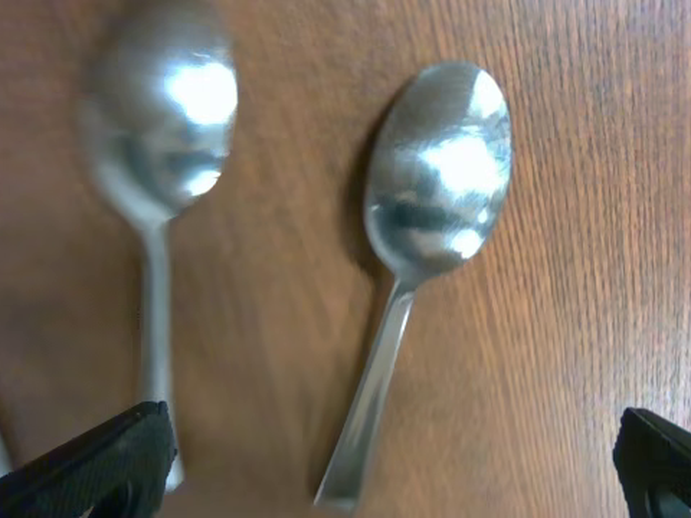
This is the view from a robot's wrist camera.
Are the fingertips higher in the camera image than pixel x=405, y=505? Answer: yes
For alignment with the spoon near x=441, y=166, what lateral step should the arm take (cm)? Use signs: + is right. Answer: 1.5
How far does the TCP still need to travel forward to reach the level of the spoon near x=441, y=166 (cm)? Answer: 6.4
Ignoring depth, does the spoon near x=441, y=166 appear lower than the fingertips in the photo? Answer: no
